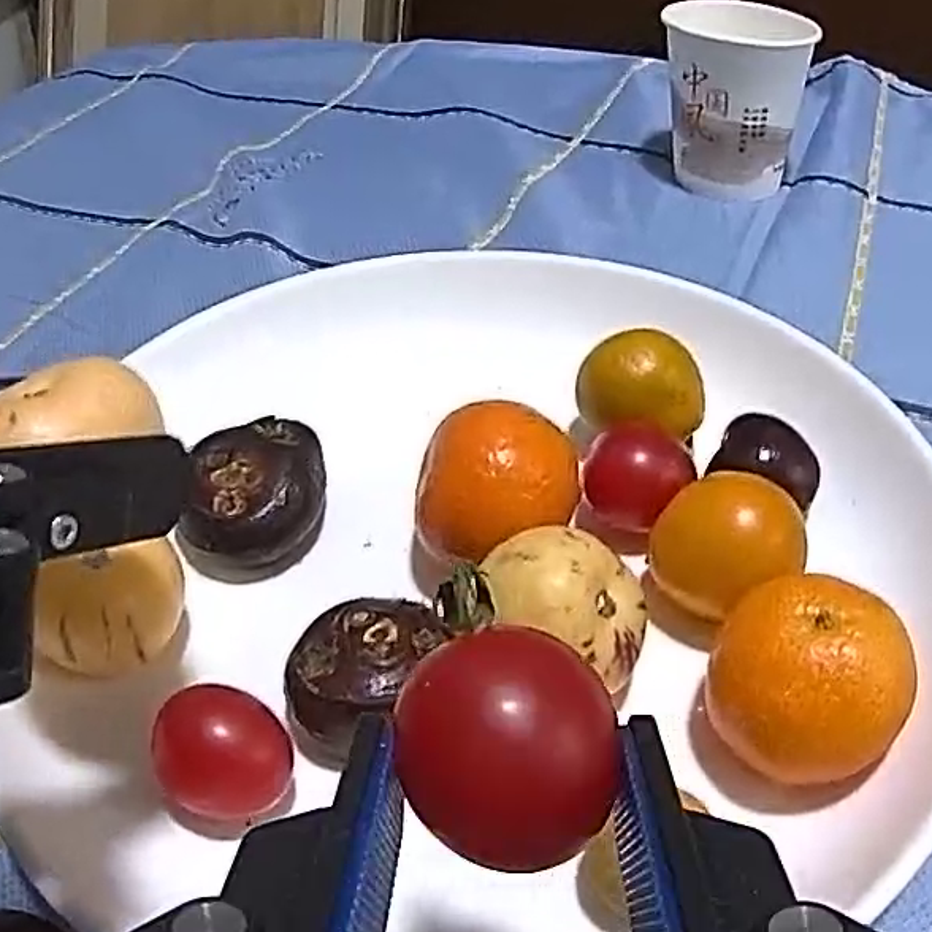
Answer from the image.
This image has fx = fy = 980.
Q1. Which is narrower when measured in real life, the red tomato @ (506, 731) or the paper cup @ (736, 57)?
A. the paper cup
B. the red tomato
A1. B. the red tomato

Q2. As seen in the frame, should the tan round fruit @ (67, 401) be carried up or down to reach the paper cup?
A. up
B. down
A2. A. up

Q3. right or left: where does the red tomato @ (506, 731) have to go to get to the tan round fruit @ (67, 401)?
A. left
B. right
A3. A. left

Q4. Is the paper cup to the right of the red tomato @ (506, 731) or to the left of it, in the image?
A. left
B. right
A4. B. right

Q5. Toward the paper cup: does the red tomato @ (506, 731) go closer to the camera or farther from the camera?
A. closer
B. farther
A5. B. farther

